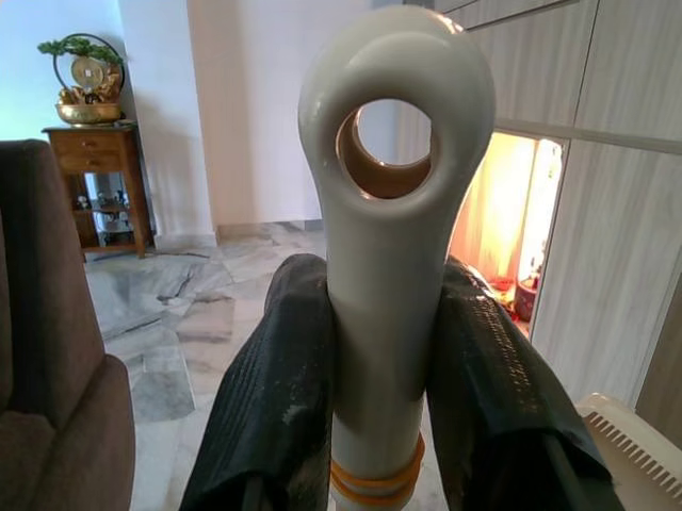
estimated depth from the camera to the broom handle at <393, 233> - 7 centimetres
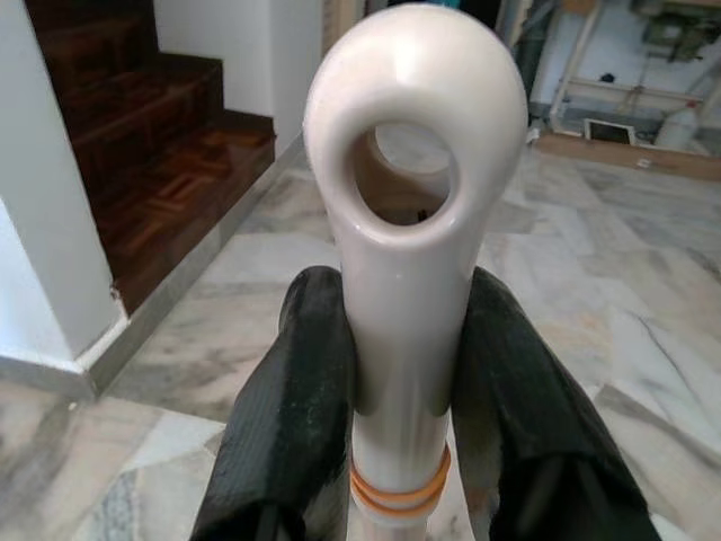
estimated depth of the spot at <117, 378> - 96 centimetres
